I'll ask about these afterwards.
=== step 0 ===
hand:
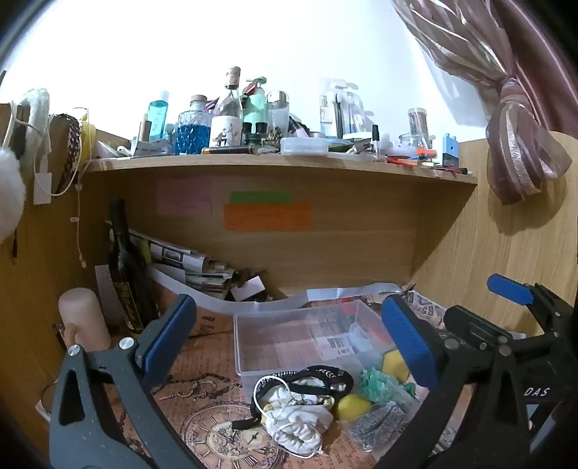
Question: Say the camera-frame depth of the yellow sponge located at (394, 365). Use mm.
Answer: The image puts the yellow sponge located at (394, 365) at a depth of 251 mm.

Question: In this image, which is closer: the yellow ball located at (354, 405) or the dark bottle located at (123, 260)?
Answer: Of the yellow ball located at (354, 405) and the dark bottle located at (123, 260), the camera is closer to the yellow ball.

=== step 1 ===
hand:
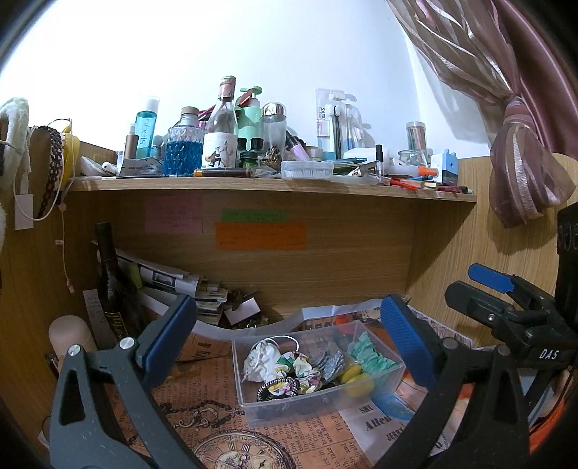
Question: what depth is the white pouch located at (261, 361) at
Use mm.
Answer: The image puts the white pouch located at (261, 361) at a depth of 318 mm.

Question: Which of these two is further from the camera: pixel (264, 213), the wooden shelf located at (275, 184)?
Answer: Of pixel (264, 213) and the wooden shelf located at (275, 184), the more remote from the camera is pixel (264, 213).

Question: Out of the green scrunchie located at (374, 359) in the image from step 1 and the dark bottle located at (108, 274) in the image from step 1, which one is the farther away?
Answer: Measured from the camera, the farther of the green scrunchie located at (374, 359) in the image from step 1 and the dark bottle located at (108, 274) in the image from step 1 is the green scrunchie.

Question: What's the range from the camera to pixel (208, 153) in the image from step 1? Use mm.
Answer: Along the camera's viewing axis, pixel (208, 153) in the image from step 1 is 277 mm out.

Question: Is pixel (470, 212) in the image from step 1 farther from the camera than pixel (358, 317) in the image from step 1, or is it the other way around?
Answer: Ranking pixel (470, 212) in the image from step 1 and pixel (358, 317) in the image from step 1 by depth, the farther comes out as pixel (358, 317) in the image from step 1.

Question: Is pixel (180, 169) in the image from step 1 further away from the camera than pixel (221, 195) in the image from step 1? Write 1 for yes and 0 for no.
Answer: 0

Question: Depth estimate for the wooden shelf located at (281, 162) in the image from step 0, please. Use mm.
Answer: The z-distance from the camera to the wooden shelf located at (281, 162) in the image from step 0 is 286 mm.

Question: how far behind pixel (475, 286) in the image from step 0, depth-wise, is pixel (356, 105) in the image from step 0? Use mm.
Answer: The distance from the camera to pixel (356, 105) in the image from step 0 exceeds that to pixel (475, 286) in the image from step 0 by 114 mm.

